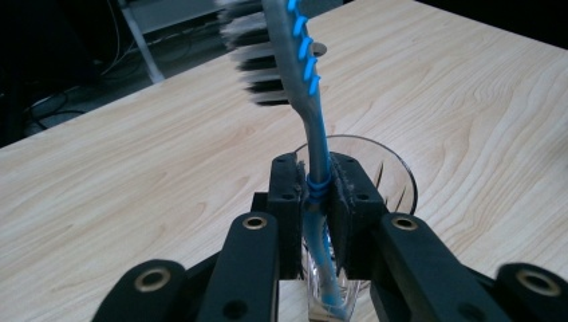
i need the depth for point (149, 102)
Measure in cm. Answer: Roughly 39.7 centimeters.
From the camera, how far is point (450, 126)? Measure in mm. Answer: Roughly 323 millimeters.
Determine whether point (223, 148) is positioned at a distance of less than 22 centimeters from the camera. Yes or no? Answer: No.
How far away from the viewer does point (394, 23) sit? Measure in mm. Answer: Roughly 488 millimeters.
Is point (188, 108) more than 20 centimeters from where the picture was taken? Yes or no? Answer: Yes.
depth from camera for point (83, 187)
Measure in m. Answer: Roughly 0.309 meters.
